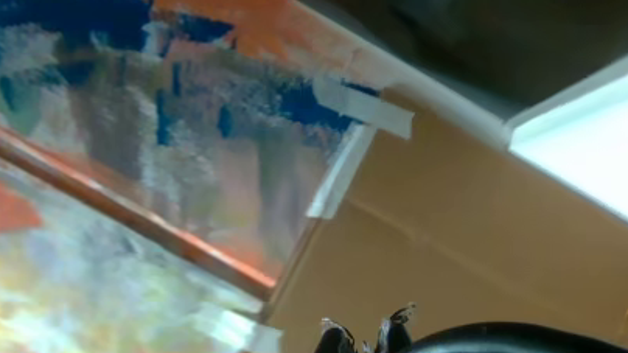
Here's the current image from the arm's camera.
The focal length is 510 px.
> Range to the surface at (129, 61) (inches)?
Estimated at 35.4 in.
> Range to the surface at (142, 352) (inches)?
Estimated at 33.4 in.
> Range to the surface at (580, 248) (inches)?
Estimated at 35.3 in.
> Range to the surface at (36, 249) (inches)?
Estimated at 33.8 in.
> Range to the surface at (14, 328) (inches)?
Estimated at 33.1 in.
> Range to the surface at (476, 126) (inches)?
Estimated at 36.0 in.
